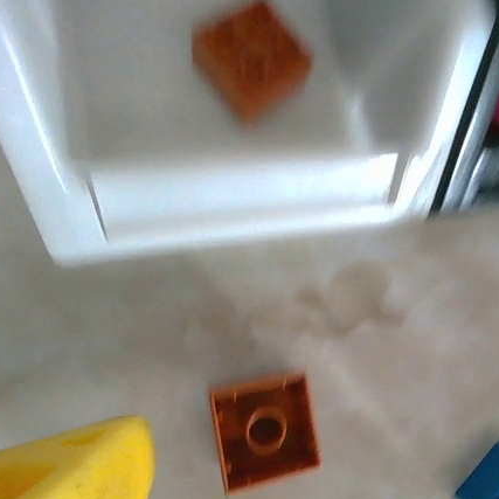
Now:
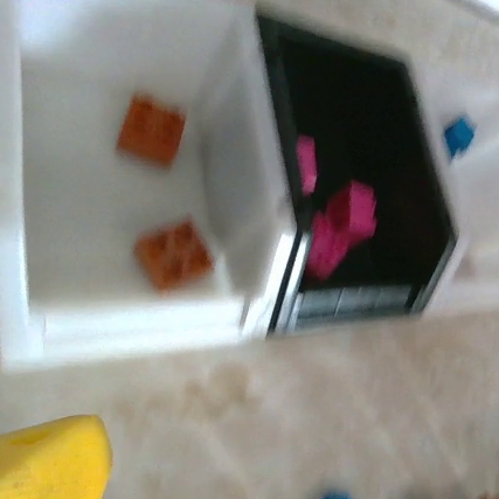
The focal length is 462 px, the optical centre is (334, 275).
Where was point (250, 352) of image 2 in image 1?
[392, 242]
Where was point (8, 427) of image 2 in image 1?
[66, 342]
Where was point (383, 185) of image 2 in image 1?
out of view
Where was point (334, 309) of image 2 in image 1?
out of view
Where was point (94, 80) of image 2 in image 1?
out of view
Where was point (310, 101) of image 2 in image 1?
out of view
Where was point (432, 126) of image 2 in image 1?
out of view
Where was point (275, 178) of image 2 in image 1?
out of view
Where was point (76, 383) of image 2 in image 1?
[149, 285]
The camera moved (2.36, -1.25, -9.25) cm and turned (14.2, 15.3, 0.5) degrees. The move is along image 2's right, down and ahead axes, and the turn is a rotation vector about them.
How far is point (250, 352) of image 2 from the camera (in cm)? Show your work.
Match in image 1: (392, 242)
Lens distortion: small
Corrected for the turn = (392, 242) rotated by (-14.2, -15.3, -0.5) degrees = (267, 358)
Shift in x = 267 − 250 = 17 px
Pixels from centre = 267 − 334 = -67 px
Depth = (focal length × move right − pixels from centre × move ahead) ÷ shift = (462 × 2.36 − (-67) × (-9.25)) ÷ 17 = (1090.32 − 619.75) ÷ 17 = 470.57 ÷ 17 = 27.7 cm
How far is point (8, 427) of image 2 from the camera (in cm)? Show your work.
Match in image 1: (66, 342)
Lens distortion: too large to triangulate
Depth by eye ≈ 20.4 cm
